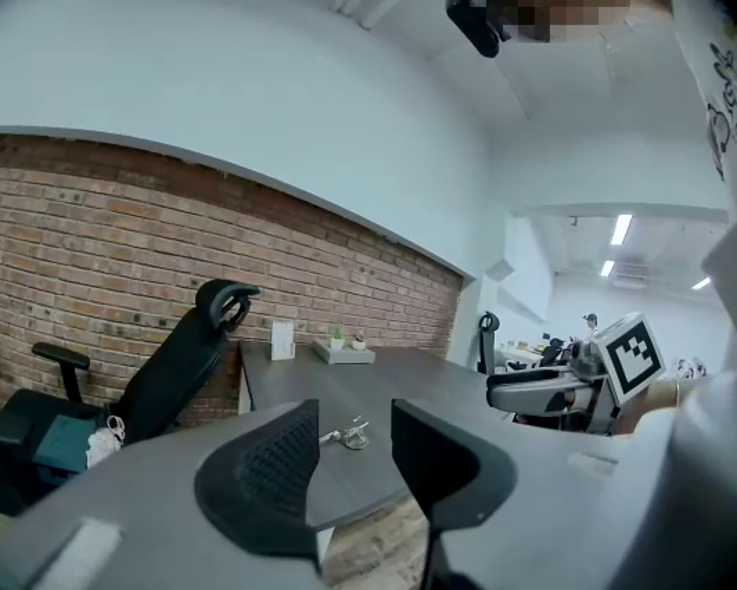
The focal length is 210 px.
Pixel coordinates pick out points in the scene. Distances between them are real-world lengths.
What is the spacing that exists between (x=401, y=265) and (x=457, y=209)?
65.1 cm

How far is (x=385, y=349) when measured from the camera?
1.249 metres

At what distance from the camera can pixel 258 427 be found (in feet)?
0.212

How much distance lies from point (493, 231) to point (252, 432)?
2.067m

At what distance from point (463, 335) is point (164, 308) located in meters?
2.020

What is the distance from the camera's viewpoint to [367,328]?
1.219m

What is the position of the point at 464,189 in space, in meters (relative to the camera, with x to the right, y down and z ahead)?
(0.768, -0.844, 1.507)

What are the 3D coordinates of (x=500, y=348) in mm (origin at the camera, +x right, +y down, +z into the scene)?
(1744, 682, 2467)

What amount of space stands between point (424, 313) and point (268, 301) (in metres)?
1.105

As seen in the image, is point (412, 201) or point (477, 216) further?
point (477, 216)

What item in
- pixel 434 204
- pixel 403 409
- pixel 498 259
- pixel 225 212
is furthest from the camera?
pixel 498 259

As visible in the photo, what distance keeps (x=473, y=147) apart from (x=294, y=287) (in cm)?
195.0

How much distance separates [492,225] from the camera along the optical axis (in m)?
1.688

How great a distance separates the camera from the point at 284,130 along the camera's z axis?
68.2 centimetres

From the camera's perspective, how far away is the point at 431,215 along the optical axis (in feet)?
4.158

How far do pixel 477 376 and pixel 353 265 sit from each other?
0.923 metres

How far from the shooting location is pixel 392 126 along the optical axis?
1.013 meters

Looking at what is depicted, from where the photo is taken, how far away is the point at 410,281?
1408mm

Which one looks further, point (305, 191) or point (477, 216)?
point (477, 216)

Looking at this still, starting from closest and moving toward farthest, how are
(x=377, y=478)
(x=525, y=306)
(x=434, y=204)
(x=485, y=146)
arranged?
1. (x=377, y=478)
2. (x=434, y=204)
3. (x=485, y=146)
4. (x=525, y=306)

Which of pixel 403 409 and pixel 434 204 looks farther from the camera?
pixel 434 204

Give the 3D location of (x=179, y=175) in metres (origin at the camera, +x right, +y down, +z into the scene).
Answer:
(-0.718, -0.477, 0.570)

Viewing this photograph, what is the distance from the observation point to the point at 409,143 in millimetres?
1101
